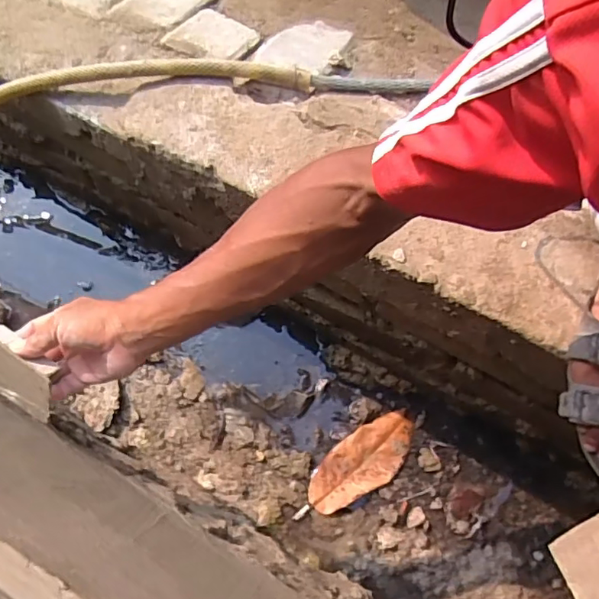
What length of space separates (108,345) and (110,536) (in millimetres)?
163

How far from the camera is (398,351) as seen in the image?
2.665ft

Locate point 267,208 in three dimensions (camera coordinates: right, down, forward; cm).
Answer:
(-2.5, -7.3, 42.6)

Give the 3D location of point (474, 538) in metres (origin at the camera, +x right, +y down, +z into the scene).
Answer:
(0.272, 0.371, 0.827)

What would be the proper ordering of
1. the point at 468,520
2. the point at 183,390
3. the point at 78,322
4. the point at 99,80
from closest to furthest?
the point at 78,322, the point at 99,80, the point at 468,520, the point at 183,390

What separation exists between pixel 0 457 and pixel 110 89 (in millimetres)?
491

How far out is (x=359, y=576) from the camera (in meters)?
0.817

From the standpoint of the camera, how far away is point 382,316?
0.720 m

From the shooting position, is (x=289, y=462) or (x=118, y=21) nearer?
(x=118, y=21)

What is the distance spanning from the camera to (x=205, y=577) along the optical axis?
1.261 ft

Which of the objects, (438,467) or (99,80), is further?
(438,467)

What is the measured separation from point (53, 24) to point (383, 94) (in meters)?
0.457

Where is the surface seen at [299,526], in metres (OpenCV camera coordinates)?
(0.001, 0.361, 0.850)

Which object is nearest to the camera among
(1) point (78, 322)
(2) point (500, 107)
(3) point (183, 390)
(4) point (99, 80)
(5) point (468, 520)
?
(2) point (500, 107)

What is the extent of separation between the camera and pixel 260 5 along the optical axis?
2.486ft

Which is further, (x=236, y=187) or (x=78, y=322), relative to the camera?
(x=236, y=187)

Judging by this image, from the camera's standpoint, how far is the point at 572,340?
0.534m

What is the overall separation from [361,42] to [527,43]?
55.9 cm

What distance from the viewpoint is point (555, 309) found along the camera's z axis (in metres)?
0.555

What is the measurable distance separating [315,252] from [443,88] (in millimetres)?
161

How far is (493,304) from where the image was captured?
1.827ft

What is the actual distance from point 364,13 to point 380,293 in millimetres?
413

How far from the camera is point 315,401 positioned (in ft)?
2.969
